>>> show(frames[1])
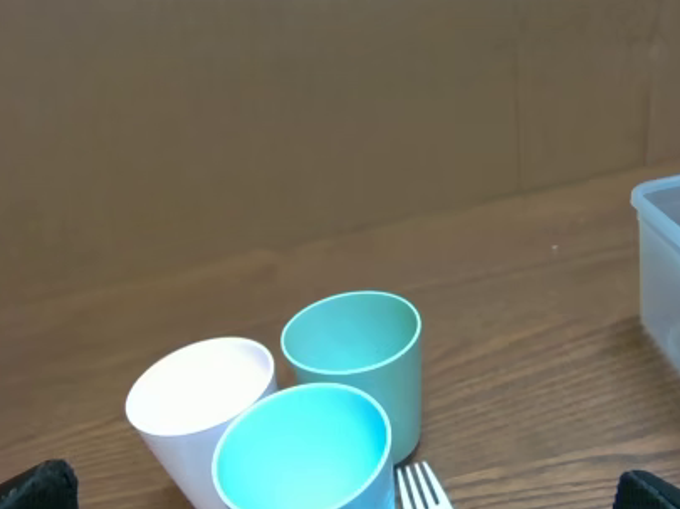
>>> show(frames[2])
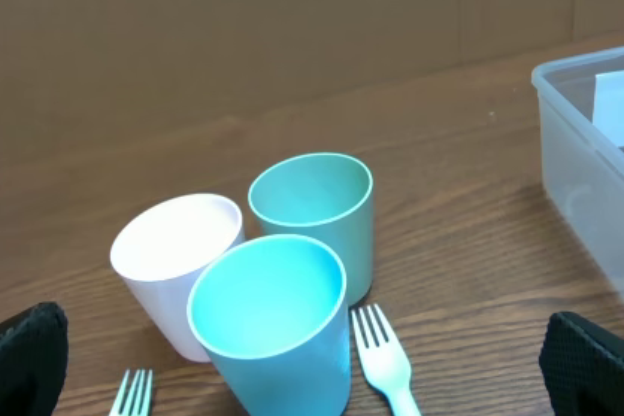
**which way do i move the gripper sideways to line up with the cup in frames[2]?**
left

